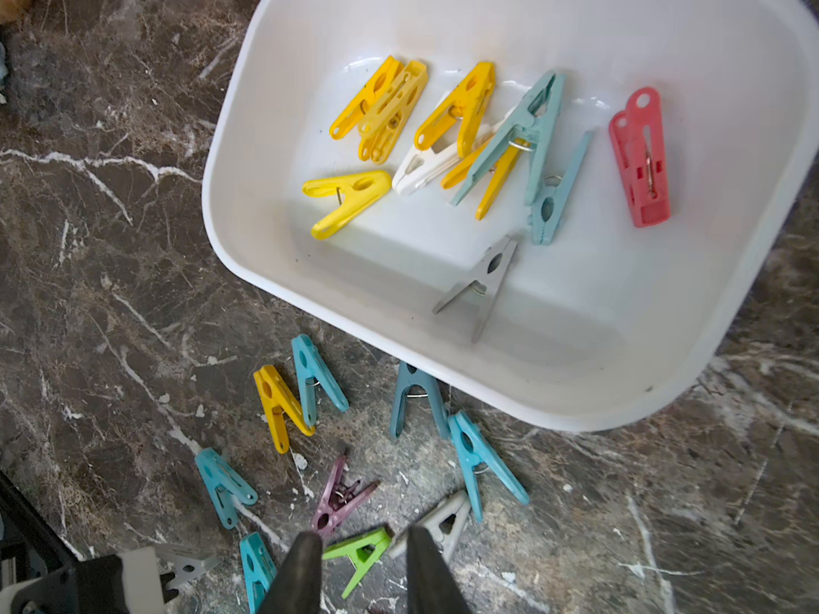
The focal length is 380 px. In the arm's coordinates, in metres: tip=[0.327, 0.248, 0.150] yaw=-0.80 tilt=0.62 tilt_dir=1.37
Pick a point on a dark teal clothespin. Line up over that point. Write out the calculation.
Dark teal clothespin: pixel (477, 453)
Going straight down, the gripper lands at: (446, 441)
Error right in the image ≈ 0.016 m
Error up in the image ≈ -0.005 m
Image right, in the arm's axes = (cos(yaw), sin(yaw)) = (cos(-0.80), sin(-0.80)) = (0.697, -0.717)
Image up, in the arm's axes = (-sin(yaw), cos(yaw)) = (0.717, 0.697)
Move = error right × image right + error up × image up = 0.016 × (0.697, -0.717) + (-0.005) × (0.717, 0.697) = (0.008, -0.015) m
Goal = tip + move = (0.327, 0.248) + (0.008, -0.015) = (0.335, 0.233) m
Distance to move = √(0.008² + (-0.015)²) = 0.017 m
Lined up to begin with (within 0.02 m)? 0.017 < 0.02, so yes
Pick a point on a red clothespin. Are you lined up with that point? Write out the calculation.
Red clothespin: pixel (638, 122)
Going straight down, the gripper lands at: (446, 441)
Error right in the image ≈ 0.088 m
Error up in the image ≈ 0.143 m
Image right, in the arm's axes = (cos(yaw), sin(yaw)) = (cos(-0.80), sin(-0.80)) = (0.697, -0.717)
Image up, in the arm's axes = (-sin(yaw), cos(yaw)) = (0.717, 0.697)
Move = error right × image right + error up × image up = 0.088 × (0.697, -0.717) + 0.143 × (0.717, 0.697) = (0.164, 0.037) m
Goal = tip + move = (0.327, 0.248) + (0.164, 0.037) = (0.491, 0.285) m
Distance to move = √(0.164² + 0.037²) = 0.168 m
Lined up (within 0.02 m)? 0.168 ≥ 0.02, so no
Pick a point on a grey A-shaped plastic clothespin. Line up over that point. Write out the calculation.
Grey A-shaped plastic clothespin: pixel (484, 279)
Going straight down, the gripper lands at: (446, 441)
Error right in the image ≈ 0.021 m
Error up in the image ≈ 0.084 m
Image right, in the arm's axes = (cos(yaw), sin(yaw)) = (cos(-0.80), sin(-0.80)) = (0.697, -0.717)
Image up, in the arm's axes = (-sin(yaw), cos(yaw)) = (0.717, 0.697)
Move = error right × image right + error up × image up = 0.021 × (0.697, -0.717) + 0.084 × (0.717, 0.697) = (0.075, 0.043) m
Goal = tip + move = (0.327, 0.248) + (0.075, 0.043) = (0.402, 0.291) m
Distance to move = √(0.075² + 0.043²) = 0.086 m
Lined up to begin with (within 0.02 m)? 0.086 ≥ 0.02, so no
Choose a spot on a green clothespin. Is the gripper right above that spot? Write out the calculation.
Green clothespin: pixel (365, 546)
Going straight down, the gripper lands at: (446, 441)
Error right in the image ≈ -0.054 m
Error up in the image ≈ -0.072 m
Image right, in the arm's axes = (cos(yaw), sin(yaw)) = (cos(-0.80), sin(-0.80)) = (0.697, -0.717)
Image up, in the arm's axes = (-sin(yaw), cos(yaw)) = (0.717, 0.697)
Move = error right × image right + error up × image up = -0.054 × (0.697, -0.717) + (-0.072) × (0.717, 0.697) = (-0.089, -0.011) m
Goal = tip + move = (0.327, 0.248) + (-0.089, -0.011) = (0.238, 0.237) m
Distance to move = √((-0.089)² + (-0.011)²) = 0.090 m
Lined up (within 0.02 m)? 0.090 ≥ 0.02, so no
